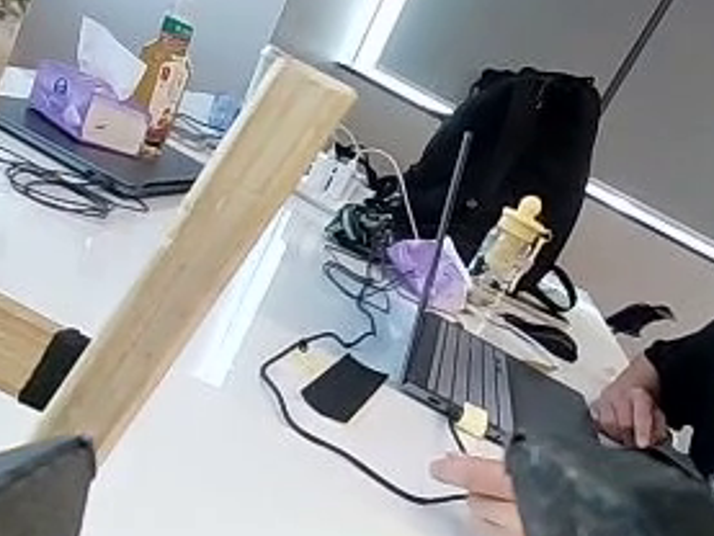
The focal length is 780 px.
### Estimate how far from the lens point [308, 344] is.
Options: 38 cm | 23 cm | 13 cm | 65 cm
65 cm

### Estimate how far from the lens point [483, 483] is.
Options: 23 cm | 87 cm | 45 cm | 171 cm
45 cm

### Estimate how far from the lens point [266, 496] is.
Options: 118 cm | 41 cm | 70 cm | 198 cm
41 cm

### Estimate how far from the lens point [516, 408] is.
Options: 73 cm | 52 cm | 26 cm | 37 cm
73 cm

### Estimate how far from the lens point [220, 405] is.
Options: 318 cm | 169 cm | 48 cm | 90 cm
48 cm

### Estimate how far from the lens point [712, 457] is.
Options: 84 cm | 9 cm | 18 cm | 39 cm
84 cm

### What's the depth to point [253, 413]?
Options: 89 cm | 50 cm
50 cm

